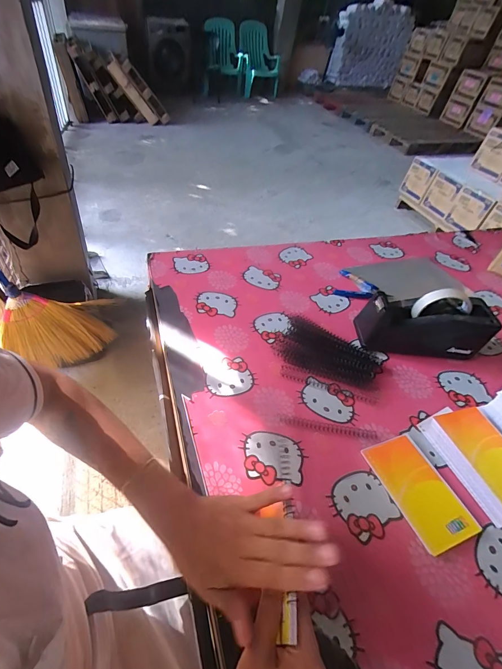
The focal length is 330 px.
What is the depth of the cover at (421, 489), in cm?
42.6
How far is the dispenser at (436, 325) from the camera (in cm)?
57.9
